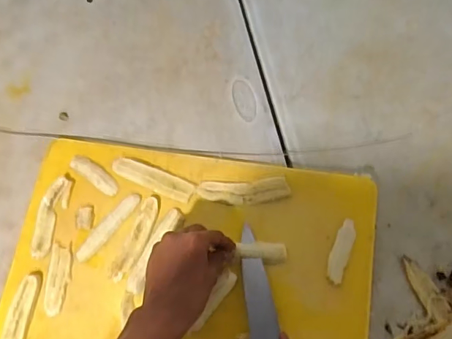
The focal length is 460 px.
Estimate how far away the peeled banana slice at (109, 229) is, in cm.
59.1
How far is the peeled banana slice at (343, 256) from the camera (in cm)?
56.3
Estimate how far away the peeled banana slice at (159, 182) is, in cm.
60.6
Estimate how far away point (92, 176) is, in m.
0.619
